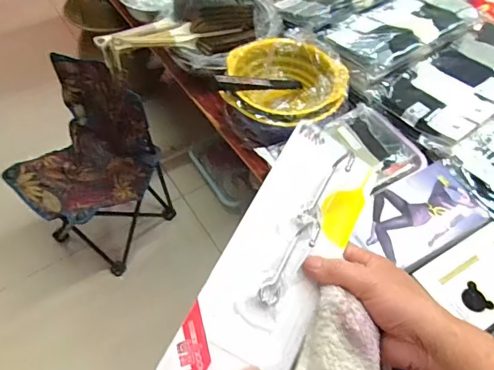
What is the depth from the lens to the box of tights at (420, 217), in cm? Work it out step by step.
Opposite edges: (351, 242), (456, 173)
Real span parallel to the image plane ≈ 23.7 cm
Span in pixels = √((456 - 351)² + (242 - 173)²) = 126 px
Focal length ≈ 440 px
Depth = focal length · real span / span in pixels = 440 · 23.7 / 126 = 82.8 cm
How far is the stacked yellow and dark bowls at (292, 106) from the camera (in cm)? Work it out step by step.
Opposite edges: (218, 92), (348, 92)
Real span parallel to the image plane ≈ 30.9 cm
Span in pixels = 348 - 218 = 130 px
Depth = focal length · real span / span in pixels = 440 · 30.9 / 130 = 104.6 cm
